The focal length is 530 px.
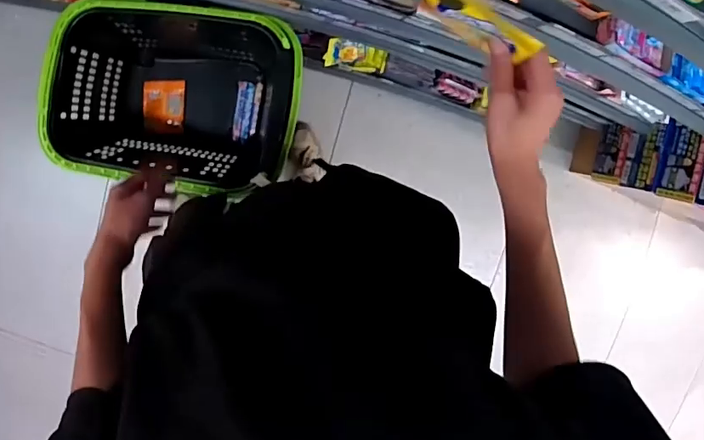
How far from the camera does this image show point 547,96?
1.486 ft

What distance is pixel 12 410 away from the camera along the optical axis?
1352 millimetres

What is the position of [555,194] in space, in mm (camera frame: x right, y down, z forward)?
(687, -83, 1665)

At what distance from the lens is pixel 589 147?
4.624 ft

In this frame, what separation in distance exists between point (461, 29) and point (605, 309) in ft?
5.747

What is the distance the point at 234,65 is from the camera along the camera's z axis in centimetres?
131.2

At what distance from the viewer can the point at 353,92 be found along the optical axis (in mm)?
1447

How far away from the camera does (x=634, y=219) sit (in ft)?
5.546

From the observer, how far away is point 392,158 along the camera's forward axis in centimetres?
149.6

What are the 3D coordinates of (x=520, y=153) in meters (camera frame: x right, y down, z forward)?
(0.159, -0.061, 0.472)

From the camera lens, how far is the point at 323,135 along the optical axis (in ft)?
4.725

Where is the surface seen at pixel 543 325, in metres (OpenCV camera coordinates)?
(0.177, 0.094, 0.448)

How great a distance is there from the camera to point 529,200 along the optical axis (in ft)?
1.539
